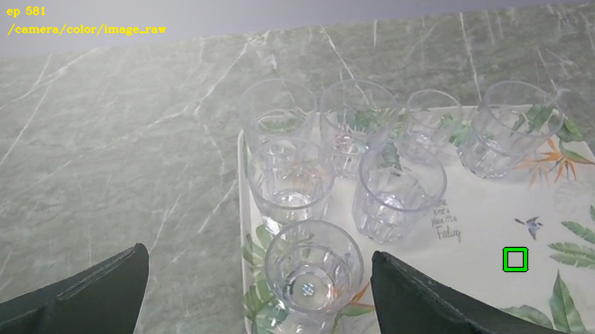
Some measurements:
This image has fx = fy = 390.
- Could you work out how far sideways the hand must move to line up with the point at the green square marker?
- right: 10.7 inches
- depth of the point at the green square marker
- ~16.9 inches
